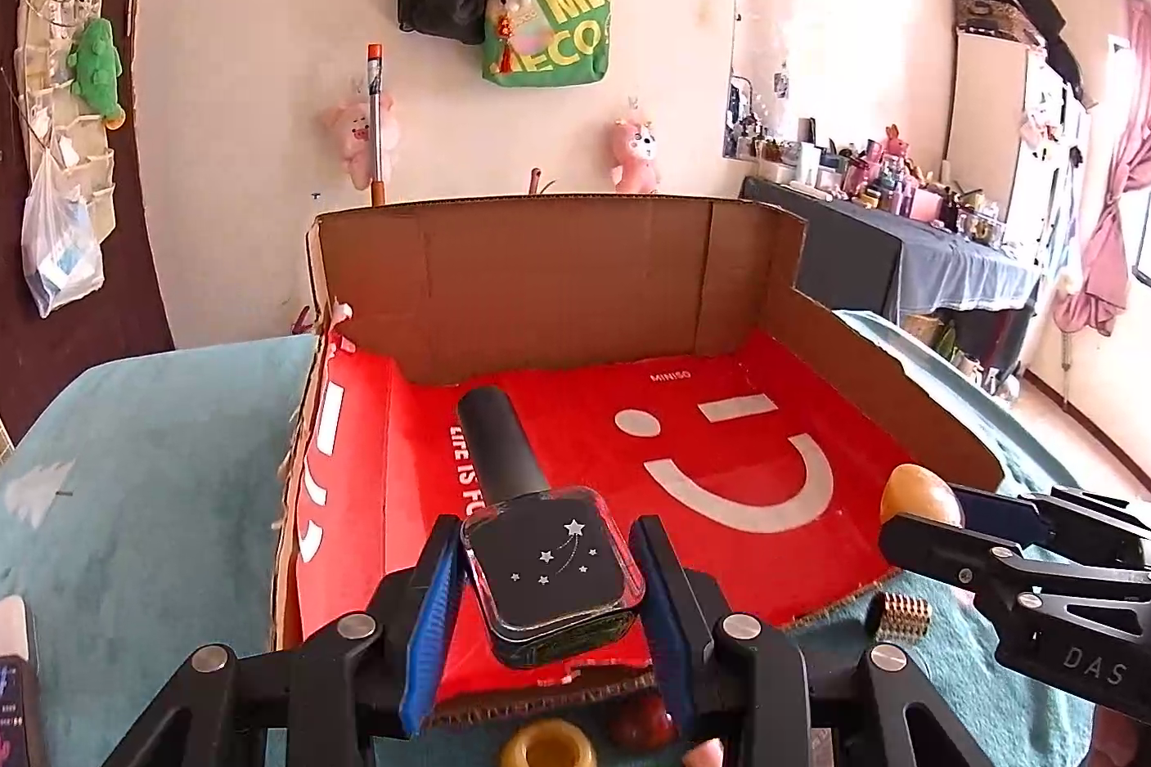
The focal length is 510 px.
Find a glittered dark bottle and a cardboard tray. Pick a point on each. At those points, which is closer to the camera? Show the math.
Glittered dark bottle: pixel (556, 578), depth ≈ 9.7 cm
Cardboard tray: pixel (460, 290), depth ≈ 33.8 cm
Depths: 9.7 < 33.8
Answer: glittered dark bottle
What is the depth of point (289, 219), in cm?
117.0
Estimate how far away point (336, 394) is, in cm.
28.6
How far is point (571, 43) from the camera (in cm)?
98.9
